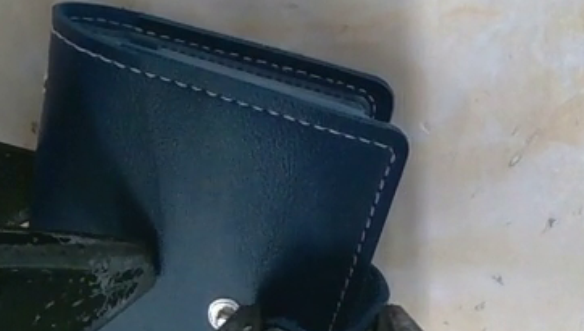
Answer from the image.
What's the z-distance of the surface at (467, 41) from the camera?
Roughly 14.3 centimeters from the viewpoint.

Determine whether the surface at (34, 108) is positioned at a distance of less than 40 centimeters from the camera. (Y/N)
Y

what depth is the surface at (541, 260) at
The depth is 15.5 centimeters.

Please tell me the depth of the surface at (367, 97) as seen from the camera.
The depth is 14.6 centimeters.

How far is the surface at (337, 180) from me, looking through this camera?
The camera is 13.6 centimeters from the surface at (337, 180).

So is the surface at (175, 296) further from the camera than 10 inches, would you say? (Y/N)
N

